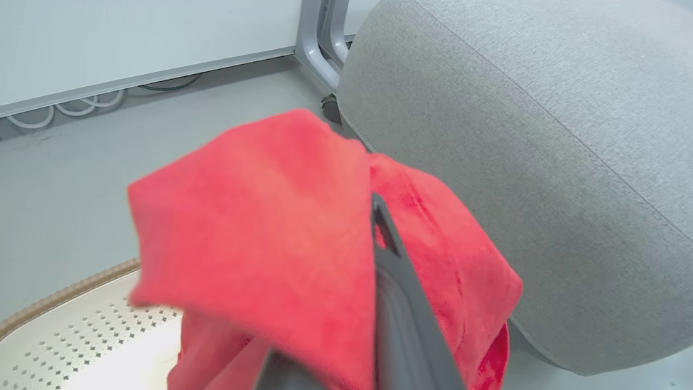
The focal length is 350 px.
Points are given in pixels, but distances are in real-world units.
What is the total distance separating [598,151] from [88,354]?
57.2cm

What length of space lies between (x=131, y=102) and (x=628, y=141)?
2.530ft

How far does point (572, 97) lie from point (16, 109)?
2.452 ft

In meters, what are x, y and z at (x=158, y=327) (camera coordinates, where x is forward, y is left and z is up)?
(0.435, 0.228, -0.161)

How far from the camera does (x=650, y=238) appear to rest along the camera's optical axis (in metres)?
0.30

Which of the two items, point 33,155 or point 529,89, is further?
point 33,155

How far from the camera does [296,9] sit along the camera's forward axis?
67.9 cm

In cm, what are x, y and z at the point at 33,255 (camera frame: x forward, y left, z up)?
(46.9, 41.6, -8.1)

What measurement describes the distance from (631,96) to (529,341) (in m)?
0.31

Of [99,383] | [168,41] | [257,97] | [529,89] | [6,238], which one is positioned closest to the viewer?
[529,89]

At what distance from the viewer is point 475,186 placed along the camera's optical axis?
1.361 feet

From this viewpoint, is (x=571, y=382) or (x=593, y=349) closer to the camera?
(x=593, y=349)

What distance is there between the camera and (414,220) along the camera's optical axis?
0.366ft

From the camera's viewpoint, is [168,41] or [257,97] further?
[257,97]

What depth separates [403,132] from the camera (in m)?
0.49

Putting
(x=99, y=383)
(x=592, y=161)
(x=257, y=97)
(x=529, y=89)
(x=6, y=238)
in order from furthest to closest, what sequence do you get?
(x=257, y=97) > (x=6, y=238) > (x=99, y=383) > (x=529, y=89) > (x=592, y=161)

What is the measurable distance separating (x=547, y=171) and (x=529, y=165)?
19 mm

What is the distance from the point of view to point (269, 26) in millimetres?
671

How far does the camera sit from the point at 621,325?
330 millimetres

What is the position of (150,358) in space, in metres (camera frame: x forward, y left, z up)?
(0.427, 0.234, -0.195)

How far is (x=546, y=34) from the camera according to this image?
1.312ft

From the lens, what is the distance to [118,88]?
588mm

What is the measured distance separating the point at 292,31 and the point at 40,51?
1.375 feet
